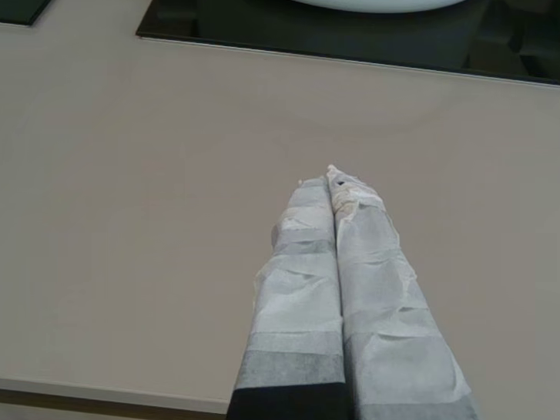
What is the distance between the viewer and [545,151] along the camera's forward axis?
32.0 centimetres

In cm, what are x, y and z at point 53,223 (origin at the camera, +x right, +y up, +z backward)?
(-12.5, -0.7, -27.5)

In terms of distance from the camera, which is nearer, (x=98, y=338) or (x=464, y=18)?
(x=98, y=338)

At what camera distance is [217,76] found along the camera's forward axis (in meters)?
0.35

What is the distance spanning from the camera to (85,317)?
0.24m

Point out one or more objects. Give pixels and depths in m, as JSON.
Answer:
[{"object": "beige counter", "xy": [28, 191], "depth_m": 0.288}]

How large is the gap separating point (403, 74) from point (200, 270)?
0.697 ft

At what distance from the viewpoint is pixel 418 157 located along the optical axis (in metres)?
0.31

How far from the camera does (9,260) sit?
26.0 centimetres

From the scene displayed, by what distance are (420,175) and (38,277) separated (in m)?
0.22

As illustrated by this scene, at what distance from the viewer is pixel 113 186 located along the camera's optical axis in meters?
0.29

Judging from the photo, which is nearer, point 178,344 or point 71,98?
point 178,344

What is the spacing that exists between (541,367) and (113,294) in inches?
8.36

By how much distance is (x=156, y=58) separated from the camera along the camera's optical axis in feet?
1.19

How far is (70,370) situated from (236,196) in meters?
0.12

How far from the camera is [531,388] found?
8.91 inches

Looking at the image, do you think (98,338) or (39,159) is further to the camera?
(39,159)

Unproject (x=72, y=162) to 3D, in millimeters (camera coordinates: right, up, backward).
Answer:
(-125, 29, -302)
